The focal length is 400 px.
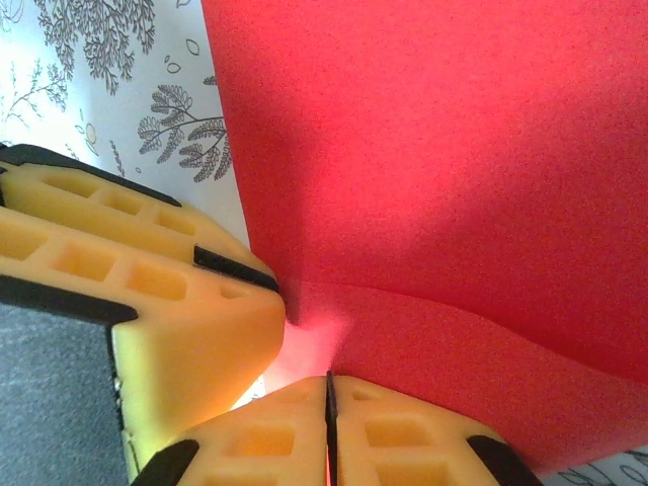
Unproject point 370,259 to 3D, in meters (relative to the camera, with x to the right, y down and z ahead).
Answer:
(0.008, 0.003, 0.078)

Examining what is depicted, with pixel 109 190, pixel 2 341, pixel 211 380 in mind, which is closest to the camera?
pixel 2 341

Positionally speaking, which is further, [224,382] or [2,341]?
[224,382]

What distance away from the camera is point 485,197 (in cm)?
6.1

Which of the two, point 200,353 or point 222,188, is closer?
point 200,353

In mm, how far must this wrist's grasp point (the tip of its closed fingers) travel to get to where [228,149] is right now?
64

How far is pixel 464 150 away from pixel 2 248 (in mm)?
75

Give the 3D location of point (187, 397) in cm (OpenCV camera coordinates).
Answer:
(-2.4, 2.6, 6.7)

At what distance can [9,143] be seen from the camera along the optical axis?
8.22 inches

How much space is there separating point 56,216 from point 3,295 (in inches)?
1.40

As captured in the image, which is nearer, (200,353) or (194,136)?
(200,353)

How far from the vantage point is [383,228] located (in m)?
0.07

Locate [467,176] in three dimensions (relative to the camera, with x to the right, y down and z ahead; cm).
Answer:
(2.2, -1.0, 6.2)

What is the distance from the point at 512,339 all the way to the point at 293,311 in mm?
50

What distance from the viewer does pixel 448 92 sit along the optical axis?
61 millimetres

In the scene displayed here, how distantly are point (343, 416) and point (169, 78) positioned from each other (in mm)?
94

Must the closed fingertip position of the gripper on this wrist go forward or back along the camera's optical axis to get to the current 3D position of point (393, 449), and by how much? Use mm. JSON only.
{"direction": "back", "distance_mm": 33}

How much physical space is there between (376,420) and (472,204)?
0.04 meters

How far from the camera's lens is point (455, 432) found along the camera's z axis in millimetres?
64

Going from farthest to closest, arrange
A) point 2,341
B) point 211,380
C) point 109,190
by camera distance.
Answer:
point 109,190 → point 211,380 → point 2,341

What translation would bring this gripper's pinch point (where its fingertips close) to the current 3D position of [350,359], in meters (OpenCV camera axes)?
(0.004, -0.010, -0.007)

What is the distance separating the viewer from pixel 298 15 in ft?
0.24

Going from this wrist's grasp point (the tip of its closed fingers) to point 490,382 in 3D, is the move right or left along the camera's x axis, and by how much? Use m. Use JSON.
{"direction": "right", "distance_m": 0.026}

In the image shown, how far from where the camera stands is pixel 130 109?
4.79 inches

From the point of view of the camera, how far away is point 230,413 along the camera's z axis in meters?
0.07

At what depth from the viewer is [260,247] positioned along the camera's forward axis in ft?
0.32

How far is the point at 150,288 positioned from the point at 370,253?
4.2cm
